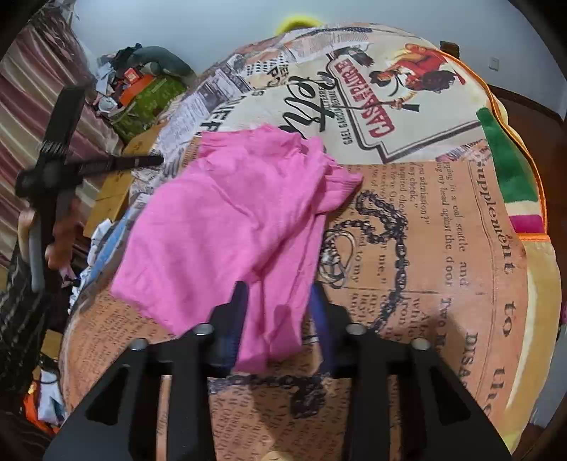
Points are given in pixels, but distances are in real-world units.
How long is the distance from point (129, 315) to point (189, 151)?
0.239 m

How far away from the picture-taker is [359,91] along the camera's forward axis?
0.307 metres

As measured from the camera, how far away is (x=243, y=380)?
5.10 inches

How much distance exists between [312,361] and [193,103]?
0.704m

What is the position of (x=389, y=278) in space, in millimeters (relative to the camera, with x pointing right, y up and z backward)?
(86, -33, -150)

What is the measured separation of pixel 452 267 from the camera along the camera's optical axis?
0.118 meters

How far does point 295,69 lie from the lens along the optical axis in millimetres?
399

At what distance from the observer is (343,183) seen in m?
0.209

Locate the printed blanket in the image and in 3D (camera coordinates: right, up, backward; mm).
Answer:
(443, 248), at (127, -11, -131)

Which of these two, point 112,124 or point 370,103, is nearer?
point 370,103

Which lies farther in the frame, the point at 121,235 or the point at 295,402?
the point at 121,235

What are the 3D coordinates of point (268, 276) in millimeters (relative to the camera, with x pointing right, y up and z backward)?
(-6, -32, -169)

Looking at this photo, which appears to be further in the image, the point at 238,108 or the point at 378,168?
the point at 238,108

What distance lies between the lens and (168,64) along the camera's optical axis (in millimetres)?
1069

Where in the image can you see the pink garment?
[230,227]

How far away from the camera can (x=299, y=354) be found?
14.5 centimetres

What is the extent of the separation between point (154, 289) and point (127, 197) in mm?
610

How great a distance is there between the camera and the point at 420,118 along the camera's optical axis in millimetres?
214

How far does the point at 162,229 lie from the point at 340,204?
0.537 feet
